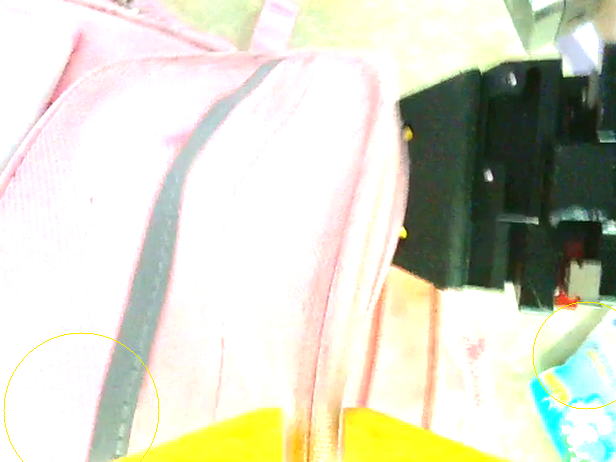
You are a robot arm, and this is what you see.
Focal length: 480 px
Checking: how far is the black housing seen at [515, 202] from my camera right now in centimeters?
~12.6 cm.

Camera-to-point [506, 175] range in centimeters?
~12.7 cm.

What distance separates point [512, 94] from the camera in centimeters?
~12.7 cm.

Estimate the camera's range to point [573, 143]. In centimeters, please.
~11.7 cm.

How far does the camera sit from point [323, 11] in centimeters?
~40.5 cm.

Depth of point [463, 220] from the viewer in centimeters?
~13.0 cm.

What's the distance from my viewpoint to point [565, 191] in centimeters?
~11.2 cm.

